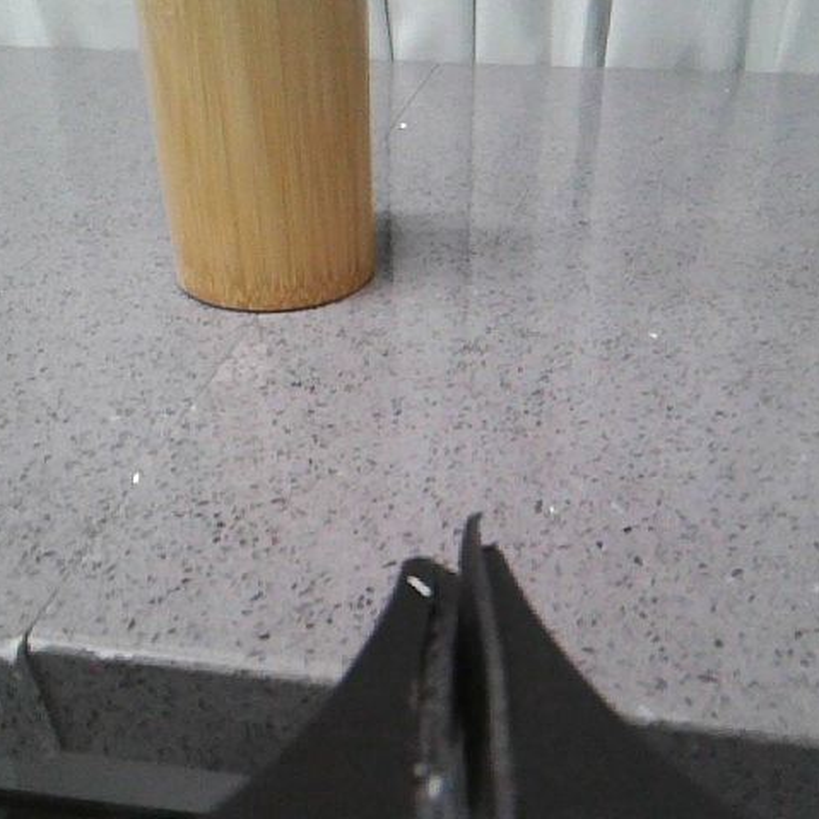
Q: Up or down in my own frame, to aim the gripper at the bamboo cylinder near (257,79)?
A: The gripper should go up.
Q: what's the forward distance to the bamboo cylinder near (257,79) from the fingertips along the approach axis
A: 19.8 cm.
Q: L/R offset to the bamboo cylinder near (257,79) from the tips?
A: For the bamboo cylinder near (257,79): 6.4 cm left.
